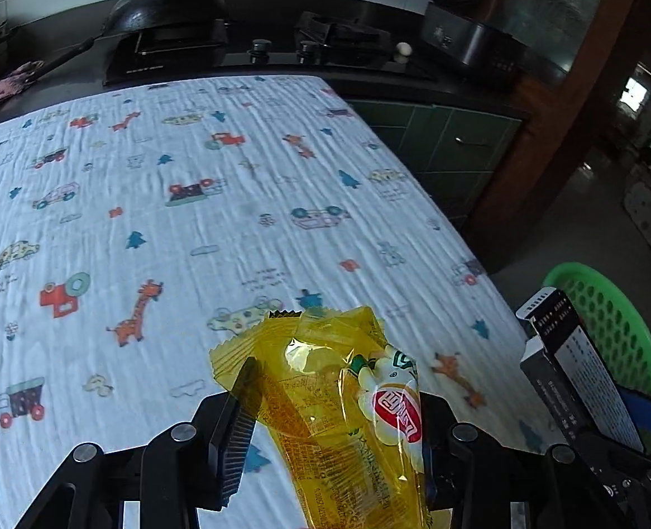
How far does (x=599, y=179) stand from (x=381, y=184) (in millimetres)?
4261

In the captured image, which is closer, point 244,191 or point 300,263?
point 300,263

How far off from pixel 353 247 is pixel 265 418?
0.644ft

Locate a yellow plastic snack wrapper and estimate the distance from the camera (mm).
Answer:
[350,444], 92 mm

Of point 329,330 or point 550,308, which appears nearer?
point 329,330

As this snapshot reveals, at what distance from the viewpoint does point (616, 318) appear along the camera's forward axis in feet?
1.21

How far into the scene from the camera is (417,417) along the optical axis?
0.08 meters

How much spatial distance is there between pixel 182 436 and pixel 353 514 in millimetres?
56

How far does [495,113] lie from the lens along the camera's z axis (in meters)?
0.81

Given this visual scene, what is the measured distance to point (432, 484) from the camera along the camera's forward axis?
6.4 cm

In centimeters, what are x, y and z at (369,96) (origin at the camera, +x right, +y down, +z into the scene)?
(9.1, -34.8, 64.9)

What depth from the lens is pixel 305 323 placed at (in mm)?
110

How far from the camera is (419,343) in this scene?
0.23m

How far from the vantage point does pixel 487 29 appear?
0.69m

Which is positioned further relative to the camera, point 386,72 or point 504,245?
point 504,245

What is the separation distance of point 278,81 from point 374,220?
0.33 m

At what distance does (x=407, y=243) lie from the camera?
29.6 centimetres

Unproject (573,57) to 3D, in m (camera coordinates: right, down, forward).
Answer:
(0.752, -0.644, 0.701)
